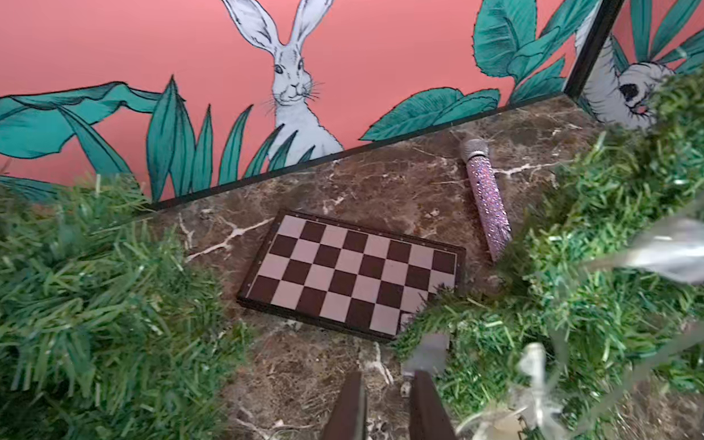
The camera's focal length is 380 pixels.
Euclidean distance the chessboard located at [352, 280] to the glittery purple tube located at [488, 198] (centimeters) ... 25.1
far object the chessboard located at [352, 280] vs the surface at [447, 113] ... surface at [447, 113]
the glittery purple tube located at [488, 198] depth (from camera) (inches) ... 23.2
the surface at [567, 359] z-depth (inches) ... 9.0
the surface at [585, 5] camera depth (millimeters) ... 711
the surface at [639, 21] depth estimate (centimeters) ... 67.9
